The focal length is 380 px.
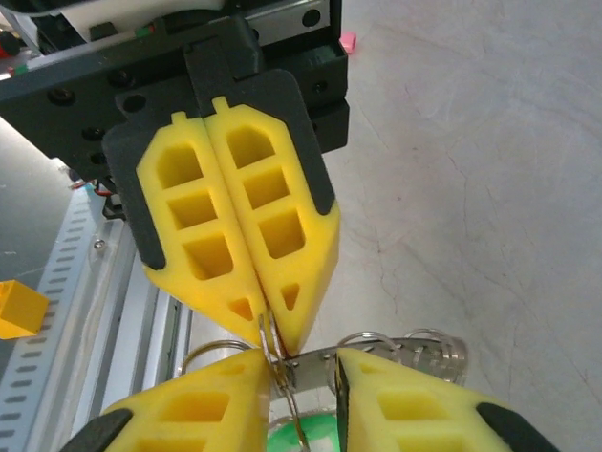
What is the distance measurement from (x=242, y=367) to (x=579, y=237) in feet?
0.95

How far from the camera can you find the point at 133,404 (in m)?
0.07

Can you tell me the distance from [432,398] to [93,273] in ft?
1.09

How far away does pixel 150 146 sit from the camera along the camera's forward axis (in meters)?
0.10

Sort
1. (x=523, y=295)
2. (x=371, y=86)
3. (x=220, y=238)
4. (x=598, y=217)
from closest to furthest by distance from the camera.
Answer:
1. (x=220, y=238)
2. (x=523, y=295)
3. (x=598, y=217)
4. (x=371, y=86)

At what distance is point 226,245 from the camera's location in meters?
0.09

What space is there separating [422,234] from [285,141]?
227mm

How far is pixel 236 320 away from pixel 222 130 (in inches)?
1.86

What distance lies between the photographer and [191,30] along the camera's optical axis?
106mm

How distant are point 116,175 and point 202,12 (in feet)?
0.20

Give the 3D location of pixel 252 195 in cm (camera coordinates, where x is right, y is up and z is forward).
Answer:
(-1.2, 0.8, 9.5)

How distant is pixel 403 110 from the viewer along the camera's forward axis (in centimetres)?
38.0

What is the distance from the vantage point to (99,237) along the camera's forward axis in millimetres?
350

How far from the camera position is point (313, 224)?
9.2 cm

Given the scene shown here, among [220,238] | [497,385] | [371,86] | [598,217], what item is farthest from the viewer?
[371,86]

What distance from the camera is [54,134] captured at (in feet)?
0.36

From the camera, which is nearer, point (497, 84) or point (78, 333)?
point (78, 333)

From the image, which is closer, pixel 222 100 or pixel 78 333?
pixel 222 100

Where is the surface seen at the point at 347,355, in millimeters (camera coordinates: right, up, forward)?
(10, -29, 84)

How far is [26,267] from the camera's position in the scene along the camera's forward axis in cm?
34.5

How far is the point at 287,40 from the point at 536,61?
1.244ft

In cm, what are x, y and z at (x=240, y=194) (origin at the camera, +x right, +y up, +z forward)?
(-1.5, 0.8, 9.2)

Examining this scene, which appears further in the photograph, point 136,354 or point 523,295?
point 136,354
